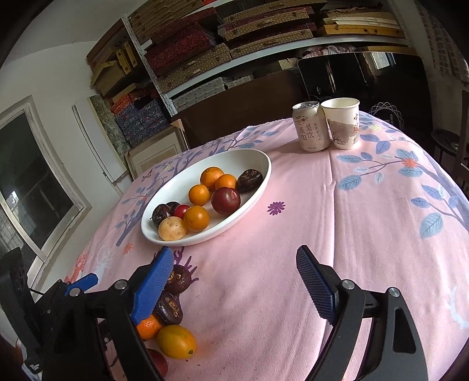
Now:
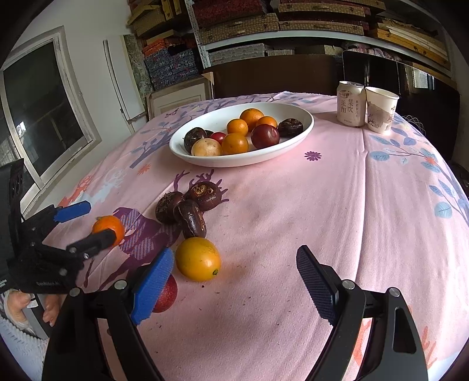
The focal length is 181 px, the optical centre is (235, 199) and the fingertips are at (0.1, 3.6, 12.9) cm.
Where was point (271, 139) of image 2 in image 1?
[230, 203]
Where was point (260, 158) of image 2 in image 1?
[223, 228]
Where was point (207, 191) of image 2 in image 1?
[176, 277]
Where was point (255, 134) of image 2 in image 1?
[215, 199]
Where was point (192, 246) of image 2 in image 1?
[168, 333]
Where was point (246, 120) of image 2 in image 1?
[205, 184]
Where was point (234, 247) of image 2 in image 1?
[207, 326]
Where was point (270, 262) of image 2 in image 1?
[238, 338]
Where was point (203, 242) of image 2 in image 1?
[177, 328]
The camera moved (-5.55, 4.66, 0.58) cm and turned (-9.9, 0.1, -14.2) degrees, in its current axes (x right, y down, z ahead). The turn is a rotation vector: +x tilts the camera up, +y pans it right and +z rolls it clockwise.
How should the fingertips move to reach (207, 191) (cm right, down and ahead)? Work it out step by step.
Same point in image 1: (176, 277)
Lens distortion: too large to triangulate
Depth by eye ≈ 19.6 cm
Right of the camera = (x − centre x) × depth / focal length = (207 − 235) × 19.6 / 181 = -3.0 cm
Down from the camera = (y − centre y) × depth / focal length = (191 − 199) × 19.6 / 181 = -0.9 cm
From the fingertips = (right, down, depth) − fingertips = (-3.0, -0.9, 19.6) − (0.1, 3.6, 12.9) = (-3.1, -4.5, 6.7) cm
Between the fingers? no
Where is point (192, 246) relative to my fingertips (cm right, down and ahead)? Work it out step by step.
Same point in image 1: (168, 333)
Lens distortion: too large to triangulate
Depth by eye ≈ 13.4 cm
Right of the camera ≈ -3.4 cm
Down from the camera ≈ 3.6 cm
From the fingertips = (right, down, depth) − fingertips = (-3.4, 3.6, 13.4) − (0.1, 3.6, 12.9) = (-3.5, 0.0, 0.5) cm
Between the fingers? maybe
